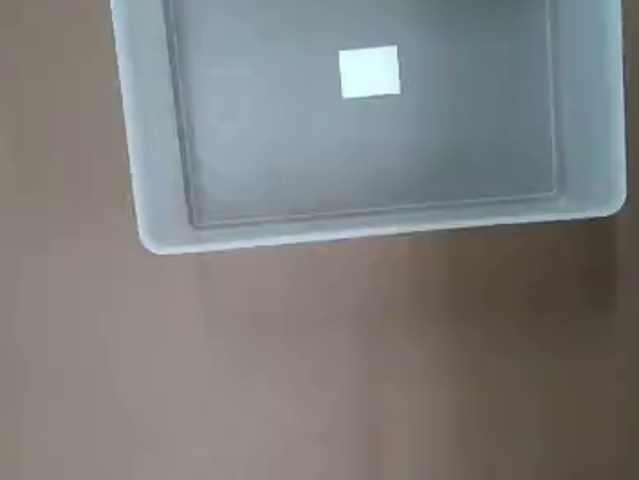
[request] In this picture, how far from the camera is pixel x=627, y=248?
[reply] 56.0 centimeters
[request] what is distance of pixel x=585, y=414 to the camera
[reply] 56.7 centimeters
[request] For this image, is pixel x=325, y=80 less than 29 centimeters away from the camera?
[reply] no
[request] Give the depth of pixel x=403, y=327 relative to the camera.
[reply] 56.9 centimeters
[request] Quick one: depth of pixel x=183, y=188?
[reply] 56.4 centimeters
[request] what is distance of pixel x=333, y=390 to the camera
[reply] 57.3 centimeters
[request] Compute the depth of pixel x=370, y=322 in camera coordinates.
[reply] 57.0 centimeters
